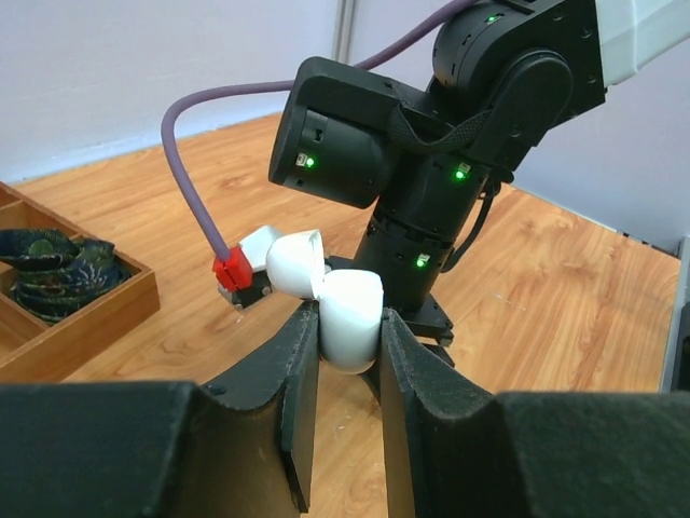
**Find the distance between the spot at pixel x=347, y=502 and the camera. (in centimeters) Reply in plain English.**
The z-distance from the camera to the spot at pixel x=347, y=502 is 28.9 cm.

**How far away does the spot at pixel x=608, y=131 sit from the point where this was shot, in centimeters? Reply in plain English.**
The spot at pixel x=608, y=131 appears at a camera distance of 68.2 cm.

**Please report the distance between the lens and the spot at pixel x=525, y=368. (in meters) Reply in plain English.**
Along the camera's viewing axis, the spot at pixel x=525, y=368 is 0.408 m out.

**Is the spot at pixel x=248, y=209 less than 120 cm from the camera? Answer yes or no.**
Yes.

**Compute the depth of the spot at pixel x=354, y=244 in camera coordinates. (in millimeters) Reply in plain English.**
The camera sees the spot at pixel x=354, y=244 at a depth of 522 mm.

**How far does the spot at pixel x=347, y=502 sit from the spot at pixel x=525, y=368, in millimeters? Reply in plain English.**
Between the spot at pixel x=525, y=368 and the spot at pixel x=347, y=502, the distance is 218 mm.

